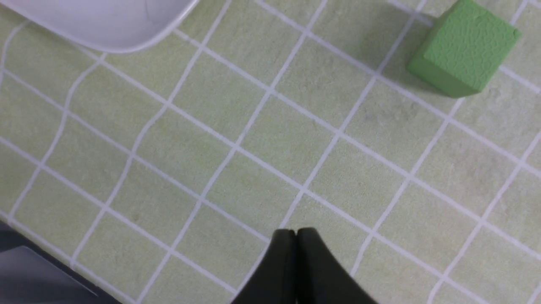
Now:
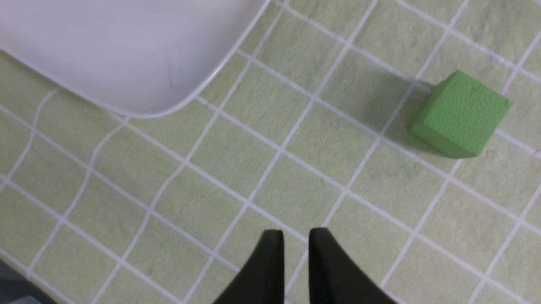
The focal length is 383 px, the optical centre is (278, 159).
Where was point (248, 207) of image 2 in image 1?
[236, 152]
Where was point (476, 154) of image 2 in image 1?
[479, 90]
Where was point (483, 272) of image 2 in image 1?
[480, 215]
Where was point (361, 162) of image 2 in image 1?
[355, 102]
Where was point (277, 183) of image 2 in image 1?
[266, 125]
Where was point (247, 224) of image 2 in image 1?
[235, 169]
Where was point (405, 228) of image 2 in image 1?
[401, 171]
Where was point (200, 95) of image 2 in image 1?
[180, 29]
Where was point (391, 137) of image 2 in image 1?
[388, 75]
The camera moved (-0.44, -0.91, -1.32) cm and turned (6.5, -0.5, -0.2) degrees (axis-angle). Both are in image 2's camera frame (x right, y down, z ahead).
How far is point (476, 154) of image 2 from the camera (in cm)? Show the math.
Match in image 1: (479, 90)
Lens distortion: small
With the camera's turn undone = (479, 90) rotated by (-6.5, 0.5, 0.2) degrees = (481, 135)
Disparity in y = 135 − 154 = -19 px
Pixels from centre = 135 − 159 = -24 px
Depth = (focal length × move down − pixels from centre × move ahead) ÷ disparity = (383 × (-0.91) − (-24) × (-1.32)) ÷ (-19) = (-348.53 − 31.68) ÷ (-19) = -380.21 ÷ (-19) = 20.0 cm
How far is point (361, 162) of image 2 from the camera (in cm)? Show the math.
Match in image 1: (355, 102)
Lens distortion: small
With the camera's turn undone = (355, 102) rotated by (-6.5, 0.5, 0.2) degrees = (358, 146)
Disparity in y = 146 − 162 = -16 px
Pixels from centre = 146 − 159 = -13 px
Depth = (focal length × move down − pixels from centre × move ahead) ÷ disparity = (383 × (-0.91) − (-13) × (-1.32)) ÷ (-16) = (-348.53 − 17.16) ÷ (-16) = -365.69 ÷ (-16) = 22.9 cm
